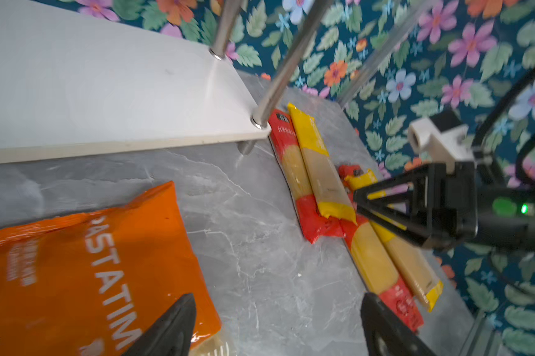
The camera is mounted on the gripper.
Is the orange bag at (94, 273) less than 12 inches from where the fingers end? Yep.
